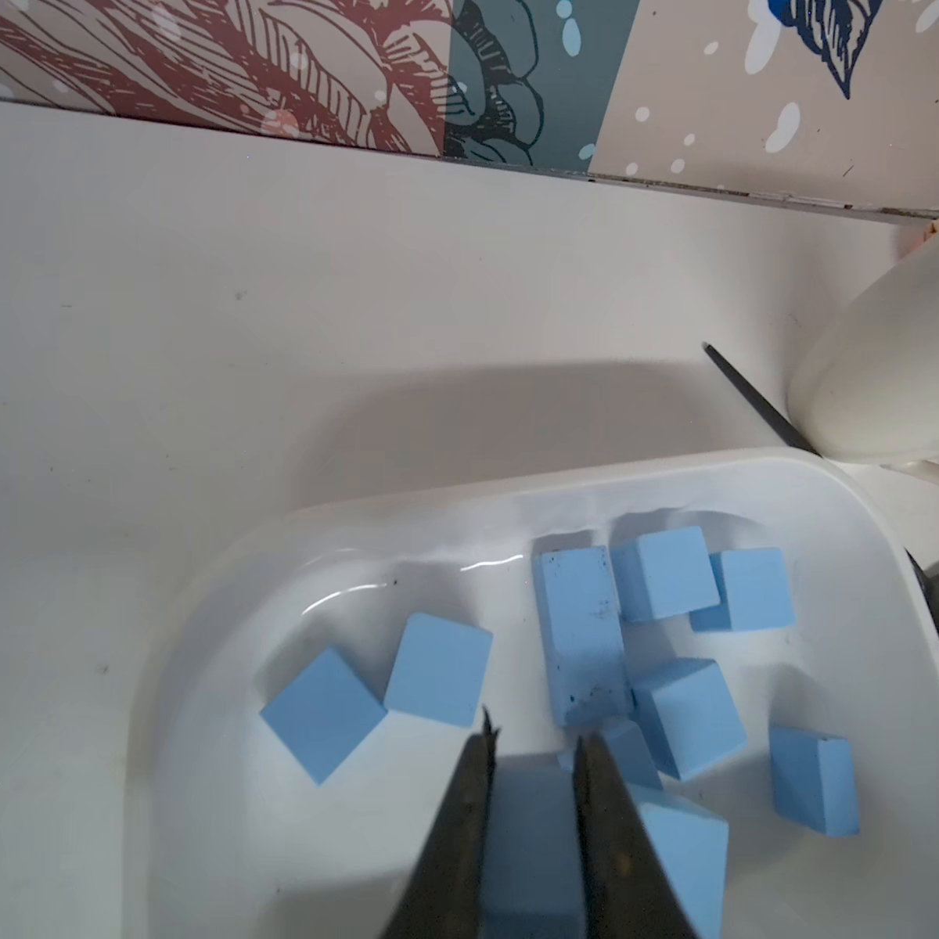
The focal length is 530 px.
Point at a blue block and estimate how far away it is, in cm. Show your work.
Location: (324, 712)
Opposite edges: (292, 681), (355, 747)
Size in the image = √((355 − 292)² + (747 − 681)²) = 91 px
Actual size ≈ 3.0 cm
Depth = focal length × actual size / size in the image = 530 × 3.0 / 91 = 17.5 cm
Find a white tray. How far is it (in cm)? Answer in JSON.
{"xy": [256, 852], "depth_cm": 17.2}
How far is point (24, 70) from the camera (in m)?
0.240
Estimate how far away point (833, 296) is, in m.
0.315
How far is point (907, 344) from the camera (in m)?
0.204
